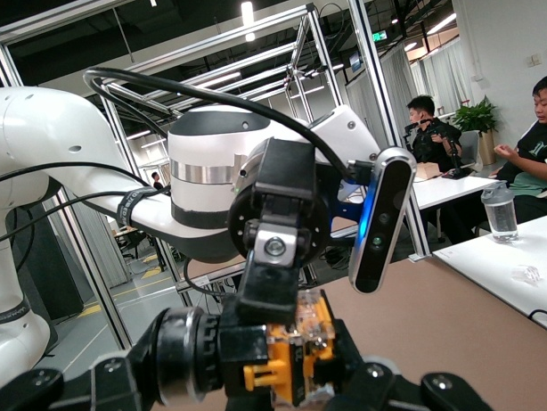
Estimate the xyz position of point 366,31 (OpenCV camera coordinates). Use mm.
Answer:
(307, -572, 1126)

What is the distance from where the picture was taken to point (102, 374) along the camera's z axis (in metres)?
0.108

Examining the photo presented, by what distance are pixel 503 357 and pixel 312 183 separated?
2.443 feet

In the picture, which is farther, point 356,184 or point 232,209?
point 356,184

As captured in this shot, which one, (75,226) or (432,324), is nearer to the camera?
(432,324)

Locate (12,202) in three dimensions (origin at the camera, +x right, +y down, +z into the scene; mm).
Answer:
(-354, -4, 465)

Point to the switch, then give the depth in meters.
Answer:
[301, 347], 0.114 meters

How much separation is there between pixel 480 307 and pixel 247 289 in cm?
93.6

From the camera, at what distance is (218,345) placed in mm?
119

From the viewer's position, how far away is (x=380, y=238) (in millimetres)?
224

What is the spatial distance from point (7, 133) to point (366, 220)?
401 mm

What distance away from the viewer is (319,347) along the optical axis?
11.6cm

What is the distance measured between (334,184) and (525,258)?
41.76 inches

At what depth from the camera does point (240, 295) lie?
12.7 cm

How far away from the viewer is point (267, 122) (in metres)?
0.271

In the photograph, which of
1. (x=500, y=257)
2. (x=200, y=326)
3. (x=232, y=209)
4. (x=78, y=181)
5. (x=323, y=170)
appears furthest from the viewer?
(x=500, y=257)

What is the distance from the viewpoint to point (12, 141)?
38.4 cm

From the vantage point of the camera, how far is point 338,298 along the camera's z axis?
116.0 cm
